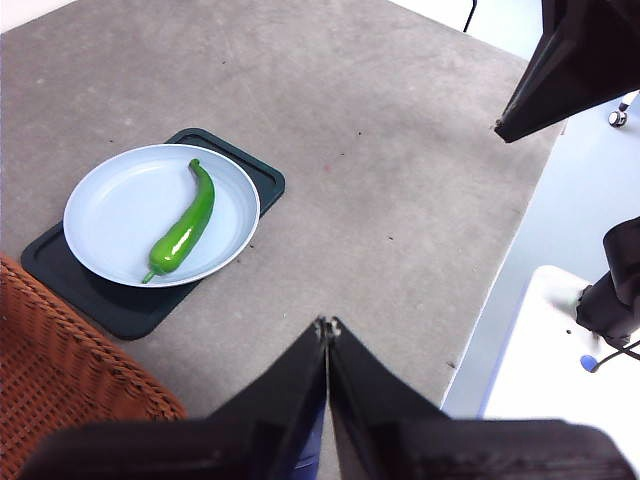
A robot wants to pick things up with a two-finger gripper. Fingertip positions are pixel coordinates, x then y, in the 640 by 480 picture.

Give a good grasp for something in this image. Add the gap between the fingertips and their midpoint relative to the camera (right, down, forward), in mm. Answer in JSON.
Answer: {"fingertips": [[172, 216], [226, 206]], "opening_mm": 60, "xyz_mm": [-147, -34, 524]}

